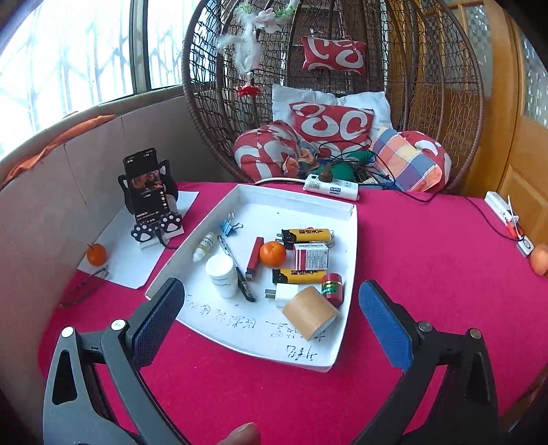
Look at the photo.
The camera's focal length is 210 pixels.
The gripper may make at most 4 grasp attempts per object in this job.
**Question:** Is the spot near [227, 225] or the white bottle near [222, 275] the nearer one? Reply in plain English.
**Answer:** The white bottle is closest.

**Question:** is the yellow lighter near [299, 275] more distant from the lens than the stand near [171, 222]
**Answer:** No

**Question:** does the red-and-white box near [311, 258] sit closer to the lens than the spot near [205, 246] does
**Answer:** Yes

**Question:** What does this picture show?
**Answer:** A white tray of assorted small items sits on a bright pink surface between two black gripper fingers, with a wicker seat full of cushions behind it.

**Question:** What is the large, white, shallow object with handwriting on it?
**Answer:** A white tray

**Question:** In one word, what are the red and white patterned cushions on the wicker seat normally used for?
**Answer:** Comfort

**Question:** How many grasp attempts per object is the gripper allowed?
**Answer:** The gripper is allowed at most 4 grasp attempts per object.

